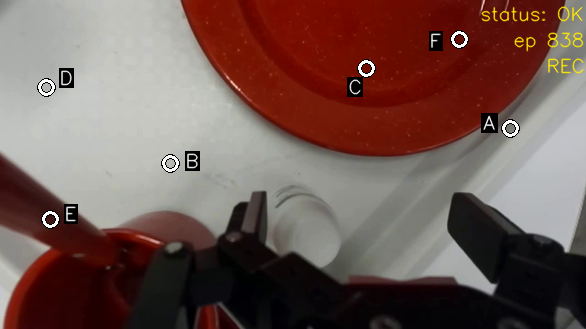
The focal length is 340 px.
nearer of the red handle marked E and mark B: the red handle marked E
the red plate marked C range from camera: 9.3in
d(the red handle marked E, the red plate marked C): 7.9in
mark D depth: 9.0in
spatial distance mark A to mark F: 2.9in
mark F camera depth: 9.4in
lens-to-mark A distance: 9.2in
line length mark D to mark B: 3.9in
